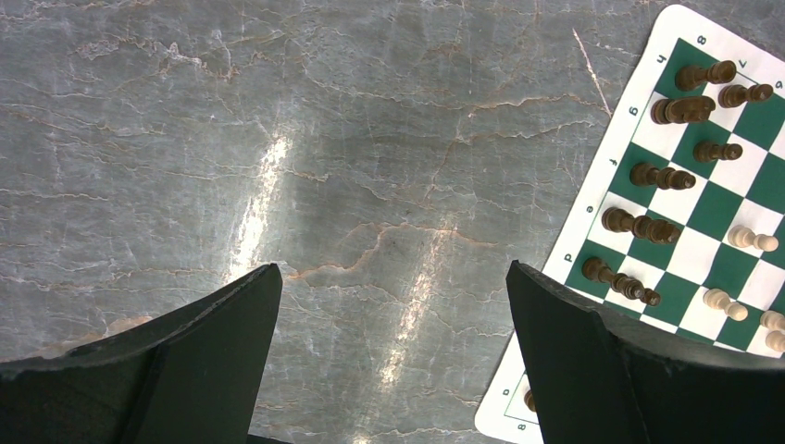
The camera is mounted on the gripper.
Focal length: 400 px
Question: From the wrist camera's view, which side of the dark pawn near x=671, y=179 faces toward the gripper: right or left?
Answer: left

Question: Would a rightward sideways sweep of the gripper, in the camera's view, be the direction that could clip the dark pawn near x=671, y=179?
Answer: yes

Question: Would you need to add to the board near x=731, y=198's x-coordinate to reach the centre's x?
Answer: no

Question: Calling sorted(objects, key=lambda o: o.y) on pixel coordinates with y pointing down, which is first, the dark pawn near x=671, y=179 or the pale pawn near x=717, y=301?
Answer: the dark pawn

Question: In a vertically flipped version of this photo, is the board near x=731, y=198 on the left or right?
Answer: right

